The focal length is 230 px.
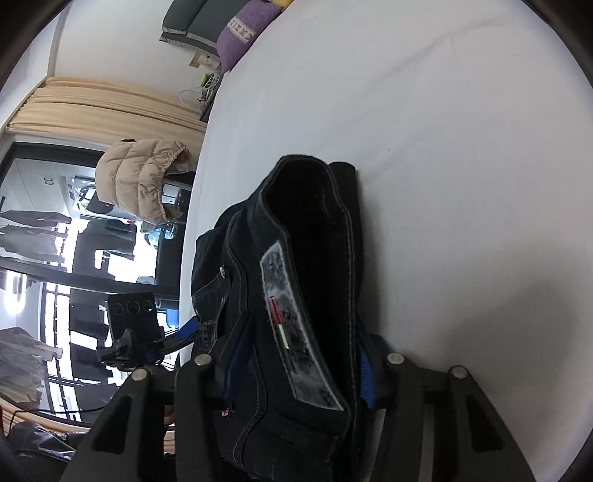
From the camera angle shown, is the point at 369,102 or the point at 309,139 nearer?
the point at 369,102

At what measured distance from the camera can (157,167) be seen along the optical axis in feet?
4.031

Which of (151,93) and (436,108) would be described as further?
(151,93)

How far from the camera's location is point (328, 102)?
198 millimetres

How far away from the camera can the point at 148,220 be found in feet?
4.171

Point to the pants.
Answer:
[304,259]

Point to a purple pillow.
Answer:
[244,29]

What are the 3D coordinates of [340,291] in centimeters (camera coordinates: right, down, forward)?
(2.1, 1.7, 11.4)

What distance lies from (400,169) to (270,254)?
0.312ft

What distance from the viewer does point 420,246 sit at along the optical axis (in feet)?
0.351

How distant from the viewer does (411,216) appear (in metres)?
0.114

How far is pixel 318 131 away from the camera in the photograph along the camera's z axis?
7.94 inches

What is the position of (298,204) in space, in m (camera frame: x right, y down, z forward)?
(0.001, -0.027, 0.116)

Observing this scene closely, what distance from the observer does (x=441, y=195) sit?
0.332 ft

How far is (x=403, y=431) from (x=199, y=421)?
0.056 metres

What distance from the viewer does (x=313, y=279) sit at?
0.402 feet

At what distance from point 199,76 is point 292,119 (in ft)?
7.308

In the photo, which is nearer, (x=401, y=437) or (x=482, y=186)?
(x=401, y=437)

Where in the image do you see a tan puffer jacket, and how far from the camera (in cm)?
(141, 182), 117.0 cm

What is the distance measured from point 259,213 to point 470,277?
0.332 feet
